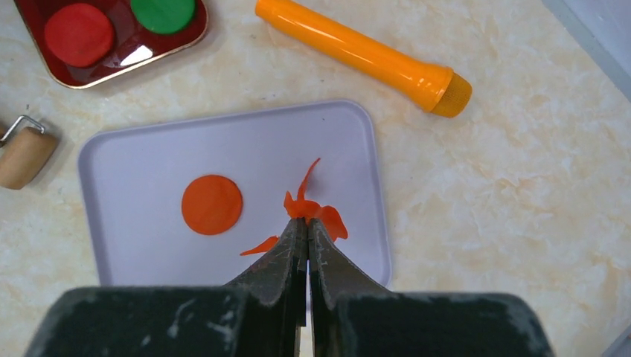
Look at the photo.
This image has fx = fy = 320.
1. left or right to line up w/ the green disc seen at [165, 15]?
Left.
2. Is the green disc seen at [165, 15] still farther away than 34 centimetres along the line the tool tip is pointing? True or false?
False.
